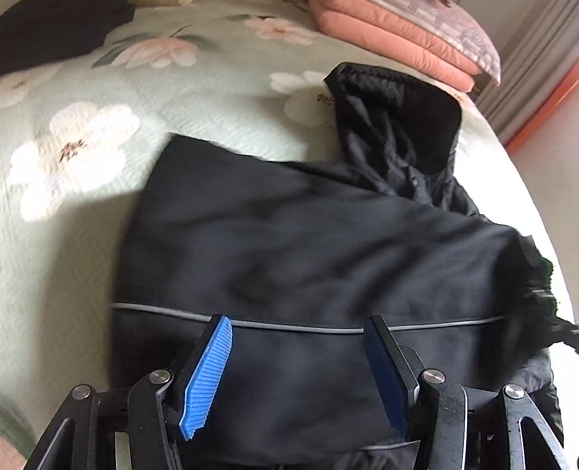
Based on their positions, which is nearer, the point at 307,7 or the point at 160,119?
the point at 160,119

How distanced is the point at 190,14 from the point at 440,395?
87.3cm

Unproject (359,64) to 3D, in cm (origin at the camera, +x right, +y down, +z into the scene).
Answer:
(10.4, -26.1, 37.2)

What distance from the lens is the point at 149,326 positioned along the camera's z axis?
0.439 feet

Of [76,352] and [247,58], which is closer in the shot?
[76,352]

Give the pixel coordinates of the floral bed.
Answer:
[75, 83]

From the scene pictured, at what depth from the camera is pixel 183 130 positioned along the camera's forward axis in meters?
0.335

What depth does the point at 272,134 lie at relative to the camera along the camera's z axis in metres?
0.377

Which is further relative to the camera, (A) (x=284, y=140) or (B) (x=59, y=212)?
(A) (x=284, y=140)

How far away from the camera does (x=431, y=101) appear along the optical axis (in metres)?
0.406

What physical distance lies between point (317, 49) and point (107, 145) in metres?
0.543

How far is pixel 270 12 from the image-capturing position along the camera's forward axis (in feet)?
2.248

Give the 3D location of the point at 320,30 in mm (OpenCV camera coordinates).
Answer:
(84, -604, 683)

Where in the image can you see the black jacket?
(306, 245)

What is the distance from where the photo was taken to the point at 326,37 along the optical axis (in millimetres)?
671

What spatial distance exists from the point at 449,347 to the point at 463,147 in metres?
0.517

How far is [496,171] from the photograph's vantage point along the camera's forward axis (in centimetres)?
53.7

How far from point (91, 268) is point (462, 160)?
24.64 inches

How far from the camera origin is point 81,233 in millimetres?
228
